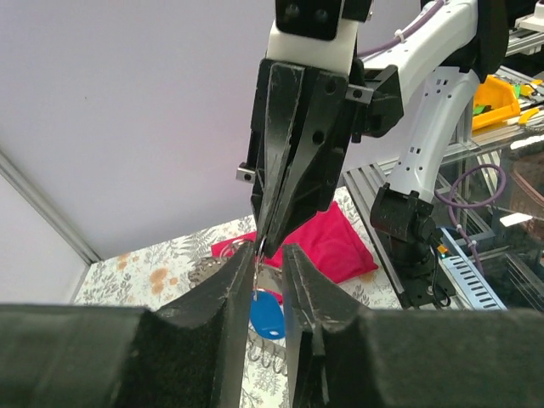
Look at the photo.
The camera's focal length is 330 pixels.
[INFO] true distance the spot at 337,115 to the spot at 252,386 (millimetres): 447
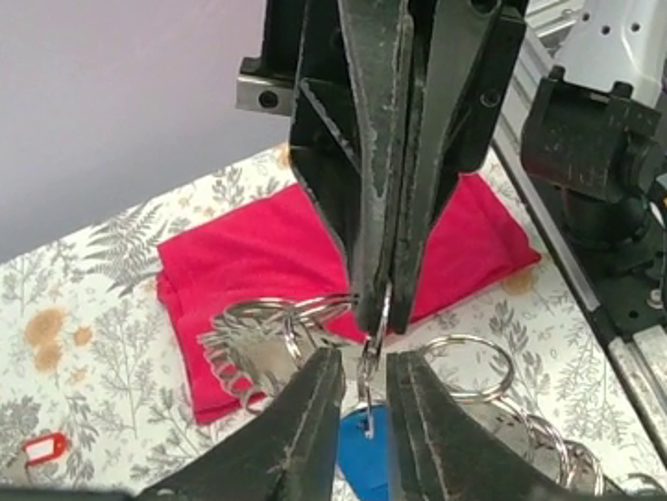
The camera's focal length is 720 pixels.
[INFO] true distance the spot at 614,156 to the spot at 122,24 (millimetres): 489
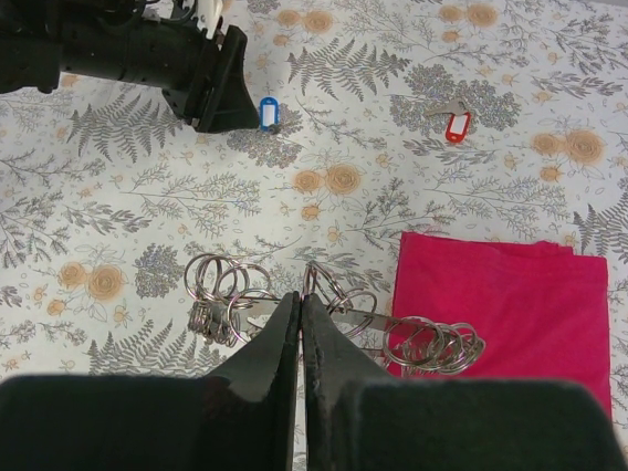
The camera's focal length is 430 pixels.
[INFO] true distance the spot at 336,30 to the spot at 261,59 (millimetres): 108
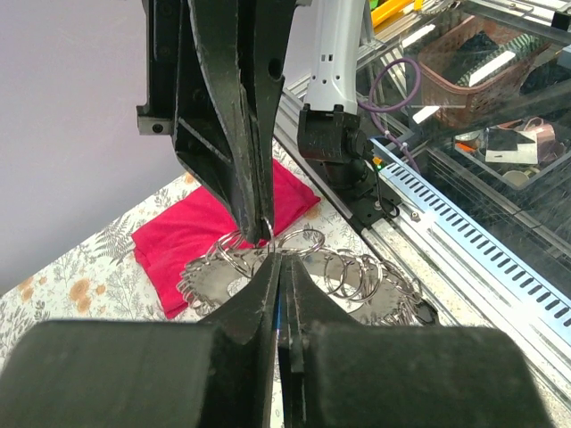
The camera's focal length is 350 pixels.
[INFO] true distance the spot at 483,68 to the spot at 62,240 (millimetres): 937
